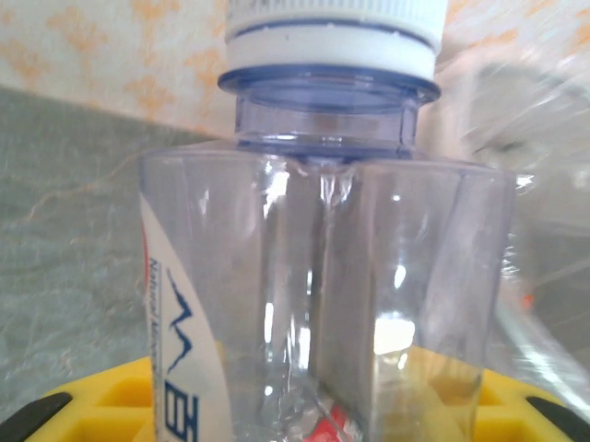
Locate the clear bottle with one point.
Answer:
(323, 277)

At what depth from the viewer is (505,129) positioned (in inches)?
11.52

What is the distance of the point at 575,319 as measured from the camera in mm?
323

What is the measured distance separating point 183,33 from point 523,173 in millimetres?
358

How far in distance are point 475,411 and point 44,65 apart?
21.04 inches

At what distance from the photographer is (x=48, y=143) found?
42.2cm

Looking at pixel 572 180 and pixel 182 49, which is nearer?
pixel 572 180

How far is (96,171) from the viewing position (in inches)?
16.68

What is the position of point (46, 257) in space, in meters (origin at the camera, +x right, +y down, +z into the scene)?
(-0.248, 0.036, 0.365)

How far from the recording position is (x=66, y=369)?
1.071 ft

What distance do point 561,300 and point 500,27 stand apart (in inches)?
10.80

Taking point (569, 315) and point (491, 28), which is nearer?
point (569, 315)

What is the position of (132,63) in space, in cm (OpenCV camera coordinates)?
(-18.4, -18.4, 41.9)

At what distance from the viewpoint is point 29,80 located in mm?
444

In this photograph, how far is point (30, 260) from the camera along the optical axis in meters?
0.359

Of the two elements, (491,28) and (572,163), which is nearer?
(572,163)

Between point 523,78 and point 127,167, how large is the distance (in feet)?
1.349

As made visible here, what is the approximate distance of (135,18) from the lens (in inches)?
14.65
